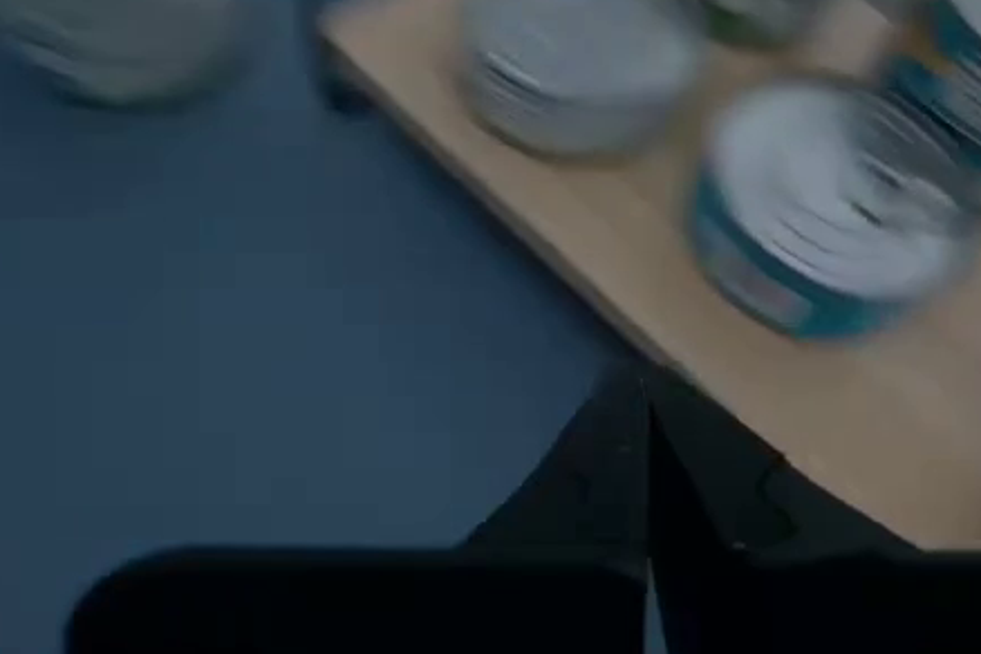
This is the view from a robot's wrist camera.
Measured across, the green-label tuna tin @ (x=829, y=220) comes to 87 mm.
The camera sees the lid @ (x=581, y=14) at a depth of 234 mm.
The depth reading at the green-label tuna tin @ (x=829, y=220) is 209 mm.
